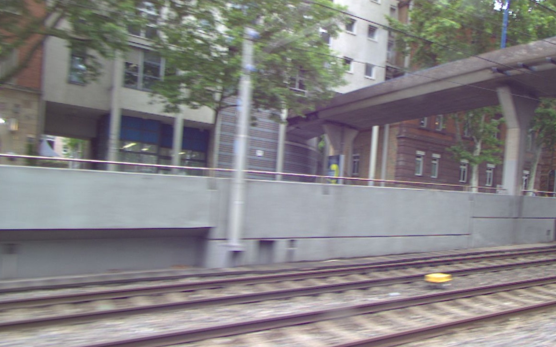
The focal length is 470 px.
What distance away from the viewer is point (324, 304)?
27.4 ft

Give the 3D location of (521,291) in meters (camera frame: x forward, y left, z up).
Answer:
(9.61, -5.15, -2.40)

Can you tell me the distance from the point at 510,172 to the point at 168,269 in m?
13.9

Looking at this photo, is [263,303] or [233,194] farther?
[233,194]

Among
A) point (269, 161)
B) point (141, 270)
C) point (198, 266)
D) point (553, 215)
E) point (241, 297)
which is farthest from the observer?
point (269, 161)

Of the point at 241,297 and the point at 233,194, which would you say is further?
the point at 233,194

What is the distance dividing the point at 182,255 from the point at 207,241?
83cm

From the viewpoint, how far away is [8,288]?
30.6 feet

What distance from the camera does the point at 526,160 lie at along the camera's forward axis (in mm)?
44667

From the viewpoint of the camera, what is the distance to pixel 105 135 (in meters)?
29.6

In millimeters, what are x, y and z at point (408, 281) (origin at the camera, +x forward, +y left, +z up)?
(10614, -3018, -2396)

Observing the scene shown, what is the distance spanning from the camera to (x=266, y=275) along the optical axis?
1042 cm

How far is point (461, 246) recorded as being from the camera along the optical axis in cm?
1598

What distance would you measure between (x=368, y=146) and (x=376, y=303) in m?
33.6

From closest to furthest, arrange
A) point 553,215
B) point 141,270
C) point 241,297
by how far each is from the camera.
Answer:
point 241,297
point 141,270
point 553,215

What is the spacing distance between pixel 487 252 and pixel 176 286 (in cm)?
1013

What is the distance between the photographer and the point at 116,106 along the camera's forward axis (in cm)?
2715

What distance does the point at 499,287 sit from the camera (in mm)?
9662

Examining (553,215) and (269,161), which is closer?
(553,215)

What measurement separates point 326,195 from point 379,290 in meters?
4.41

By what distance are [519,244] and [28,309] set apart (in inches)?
633

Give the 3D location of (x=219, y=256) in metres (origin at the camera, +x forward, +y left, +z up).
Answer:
(11.80, 1.46, -2.01)

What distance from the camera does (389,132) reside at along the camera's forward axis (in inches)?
1508
